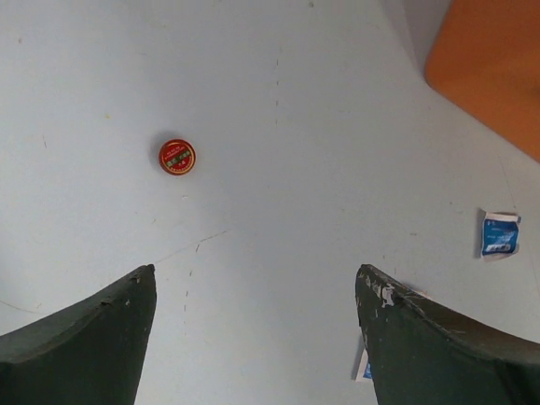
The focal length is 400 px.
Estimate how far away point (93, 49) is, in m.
0.275
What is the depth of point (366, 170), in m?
0.342
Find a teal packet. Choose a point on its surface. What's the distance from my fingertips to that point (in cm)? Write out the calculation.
Where the fingertips would meet: pixel (254, 276), depth ≈ 14.9 cm
Teal packet: pixel (501, 223), depth ≈ 38.8 cm
Ahead = object depth - fingertip depth = 38.8 - 14.9 = 23.9 cm
Right of the fingertips ≈ 23.8 cm
Down from the fingertips ≈ -2.0 cm
Straight-line distance = √(ahead² + right² + down²) = √(23.9² + 23.8² + (-2.0)²) = 33.8 cm
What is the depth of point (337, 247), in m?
0.337
